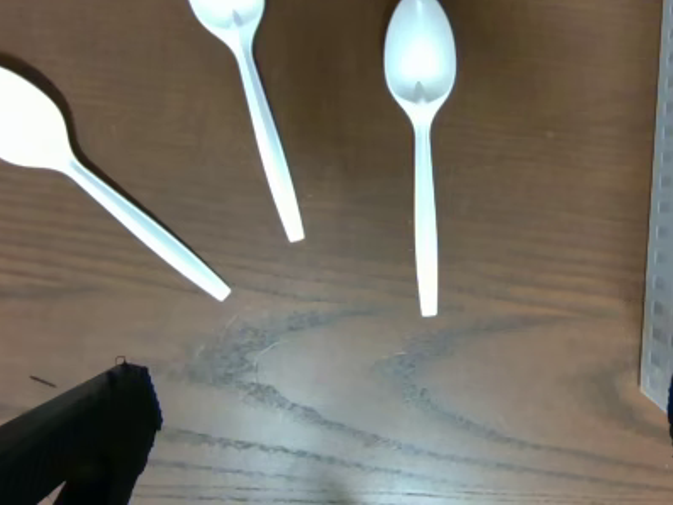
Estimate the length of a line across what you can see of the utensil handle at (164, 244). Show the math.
True span ≈ 10.1 cm
Opposite edges: (71, 166), (226, 296)
Span in pixels = √((226 − 71)² + (296 − 166)²) = 202 px
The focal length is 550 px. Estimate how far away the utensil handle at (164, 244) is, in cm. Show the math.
Distance = focal length × true span / span in pixels = 550 × 10.1 / 202 = 27.5 cm
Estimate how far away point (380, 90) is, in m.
0.294
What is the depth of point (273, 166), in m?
0.287
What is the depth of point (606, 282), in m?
0.308
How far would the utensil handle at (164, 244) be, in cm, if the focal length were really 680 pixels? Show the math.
Distance = focal length × true span / span in pixels = 680 × 10.1 / 202 = 34.0 cm
